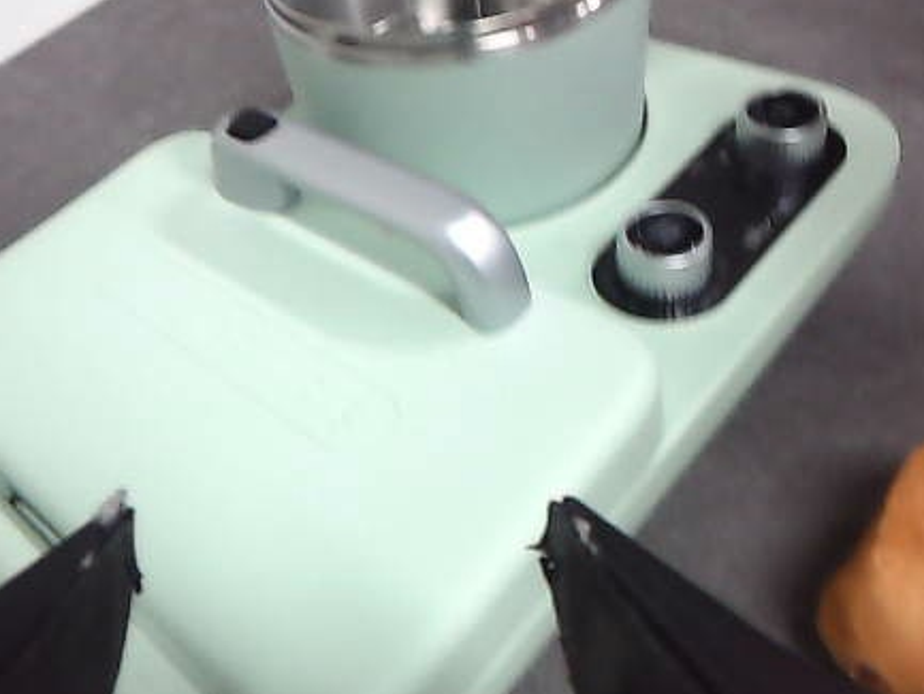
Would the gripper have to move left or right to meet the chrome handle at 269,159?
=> left
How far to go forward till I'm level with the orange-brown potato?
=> 5 inches
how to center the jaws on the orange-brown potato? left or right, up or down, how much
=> right by 6 inches; down by 4 inches
